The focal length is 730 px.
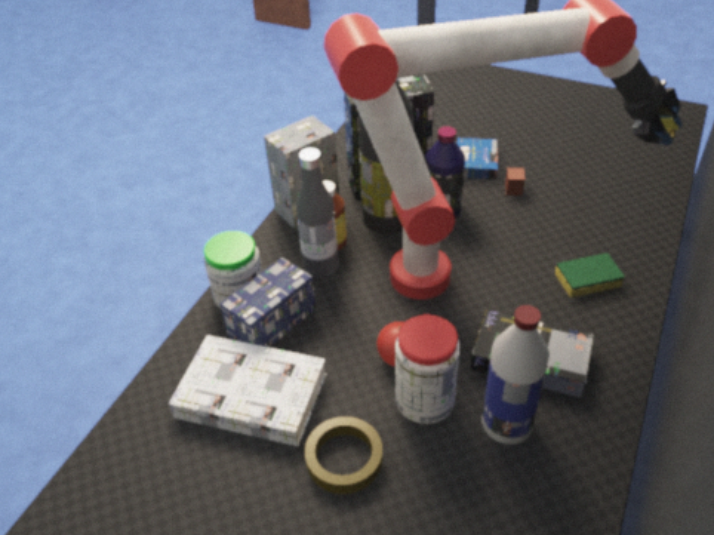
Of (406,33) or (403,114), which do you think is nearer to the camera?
(406,33)

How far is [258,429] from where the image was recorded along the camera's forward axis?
3.247 feet

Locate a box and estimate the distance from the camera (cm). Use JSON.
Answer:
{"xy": [268, 304], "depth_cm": 108.2}

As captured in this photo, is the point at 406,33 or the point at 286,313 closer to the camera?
the point at 406,33

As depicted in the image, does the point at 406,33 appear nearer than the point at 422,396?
Yes

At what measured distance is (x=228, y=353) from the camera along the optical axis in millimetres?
1070

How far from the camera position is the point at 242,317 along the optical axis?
1.065m

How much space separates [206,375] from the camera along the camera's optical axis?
1042mm

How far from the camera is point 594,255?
120.3 cm

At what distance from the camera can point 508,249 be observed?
1257mm

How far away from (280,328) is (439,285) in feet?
0.858

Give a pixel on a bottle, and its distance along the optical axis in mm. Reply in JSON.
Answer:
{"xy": [516, 378], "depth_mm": 882}

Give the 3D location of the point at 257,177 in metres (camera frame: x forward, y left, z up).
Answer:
(2.662, 0.366, 0.330)

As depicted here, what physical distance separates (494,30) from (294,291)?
467 millimetres

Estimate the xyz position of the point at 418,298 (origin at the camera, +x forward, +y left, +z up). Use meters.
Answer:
(1.174, -0.099, -0.051)

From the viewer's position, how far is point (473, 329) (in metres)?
1.130

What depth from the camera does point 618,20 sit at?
0.960m

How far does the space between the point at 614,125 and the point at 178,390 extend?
1.043 metres

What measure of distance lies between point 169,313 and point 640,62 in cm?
156.8

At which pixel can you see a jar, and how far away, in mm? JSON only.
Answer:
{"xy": [425, 368], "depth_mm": 922}
